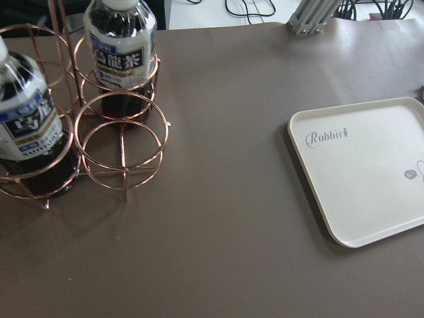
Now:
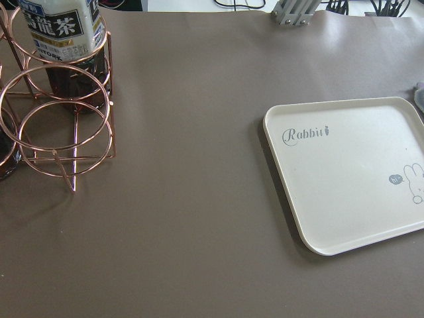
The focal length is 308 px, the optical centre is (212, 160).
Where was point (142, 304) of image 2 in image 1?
[196, 297]
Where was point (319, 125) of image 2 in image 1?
[338, 127]
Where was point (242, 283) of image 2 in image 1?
[281, 275]
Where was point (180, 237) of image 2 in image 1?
[223, 237]
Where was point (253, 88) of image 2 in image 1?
[275, 96]
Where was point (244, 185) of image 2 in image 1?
[275, 187]
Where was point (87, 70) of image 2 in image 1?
[141, 94]
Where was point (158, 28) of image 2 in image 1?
[185, 45]
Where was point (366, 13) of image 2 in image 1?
[370, 15]
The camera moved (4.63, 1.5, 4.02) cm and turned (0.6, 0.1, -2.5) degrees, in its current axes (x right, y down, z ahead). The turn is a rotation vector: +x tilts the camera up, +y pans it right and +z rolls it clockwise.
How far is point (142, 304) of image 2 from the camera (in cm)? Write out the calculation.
Same point in image 1: (196, 297)
Lens distortion: small
Without the rotation = (196, 297) rotated by (-0.6, -0.1, 2.5) degrees = (189, 300)
Shift in x = 189 - 142 = 47 px
Pixels from centre = 189 - 212 = -23 px
Depth = (focal length * move right - pixels from centre * move ahead) / shift = (308 * 4.63 - (-23) * 4.02) / 47 = (1426.04 - (-92.46)) / 47 = 1518.5 / 47 = 32.3 cm
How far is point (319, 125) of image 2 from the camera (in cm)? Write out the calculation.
Same point in image 1: (338, 127)
Lens distortion: small
Without the rotation = (338, 127) rotated by (-0.6, -0.1, 2.5) degrees = (338, 136)
Shift in x = 338 - 319 = 19 px
Pixels from centre = 338 - 212 = 126 px
Depth = (focal length * move right - pixels from centre * move ahead) / shift = (308 * 4.63 - 126 * 4.02) / 19 = (1426.04 - 506.52) / 19 = 919.52 / 19 = 48.4 cm
